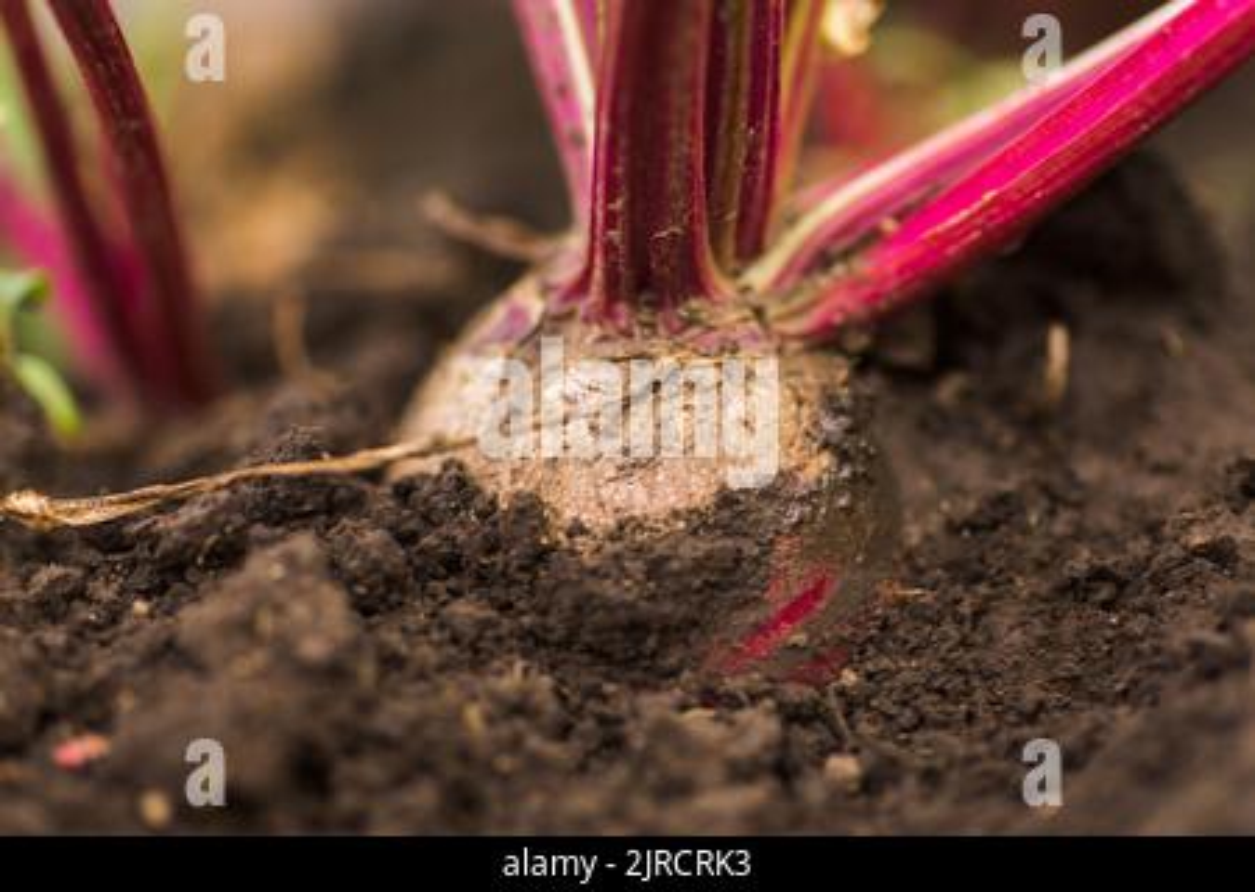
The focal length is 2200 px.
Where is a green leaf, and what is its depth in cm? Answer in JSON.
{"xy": [48, 394], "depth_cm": 35.5}
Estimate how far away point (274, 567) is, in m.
0.282
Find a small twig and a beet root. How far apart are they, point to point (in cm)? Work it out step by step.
Small twig: pixel (486, 229), depth ~ 37.8 cm
Beet root: pixel (679, 466), depth ~ 31.3 cm
Difference in the image plane ~ 5.1 cm
Depth difference = 37.8 - 31.3 = 6.5 cm
Distance = sqrt(difference in the image plane**2 + depth difference**2) = sqrt(5.1**2 + 6.5**2) = 8.3 cm
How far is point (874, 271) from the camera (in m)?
0.332
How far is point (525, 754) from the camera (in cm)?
28.2
